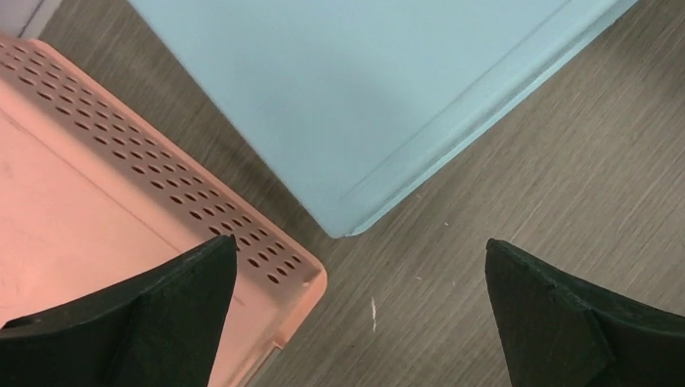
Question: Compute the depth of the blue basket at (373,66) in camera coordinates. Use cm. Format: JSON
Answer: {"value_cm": 21.0}

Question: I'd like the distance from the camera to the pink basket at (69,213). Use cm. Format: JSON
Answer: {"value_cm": 23.9}

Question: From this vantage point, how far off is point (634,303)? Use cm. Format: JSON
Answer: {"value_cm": 8.2}

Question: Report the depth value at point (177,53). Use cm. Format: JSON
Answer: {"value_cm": 22.5}

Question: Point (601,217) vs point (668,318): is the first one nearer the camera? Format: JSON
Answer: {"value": false}

